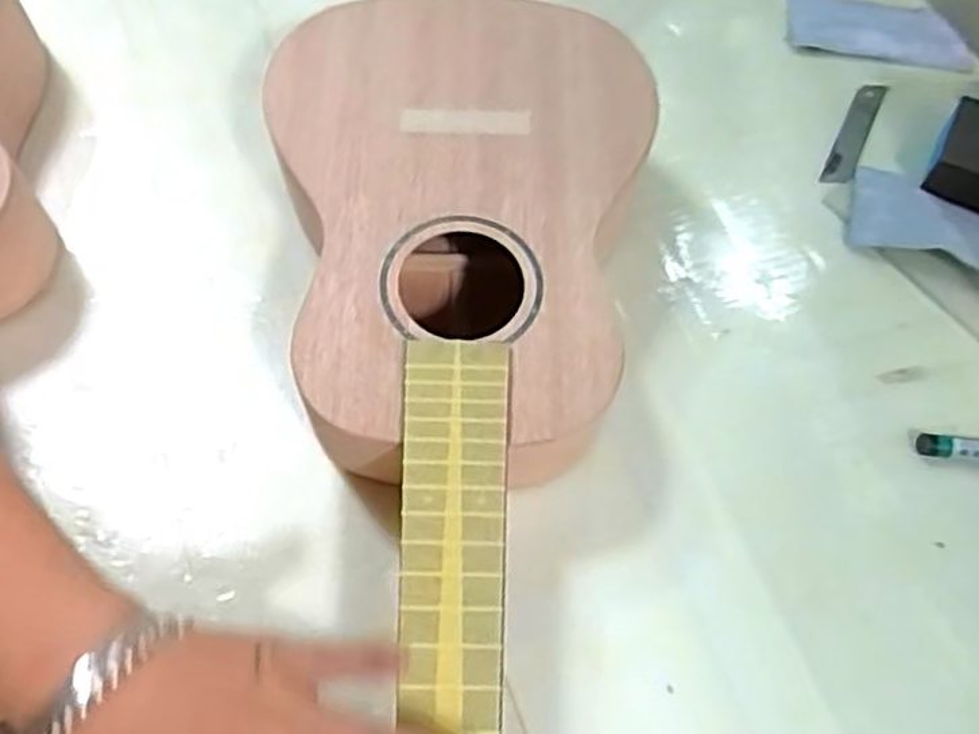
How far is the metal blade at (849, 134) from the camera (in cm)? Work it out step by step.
Opposite edges: (874, 85), (833, 183)
Actual size ≈ 6.8 cm
Size in the image = √((874 - 833)² + (183 - 85)²) = 106 px
Focal length ≈ 870 px
Depth = focal length × actual size / size in the image = 870 × 6.8 / 106 = 55.8 cm
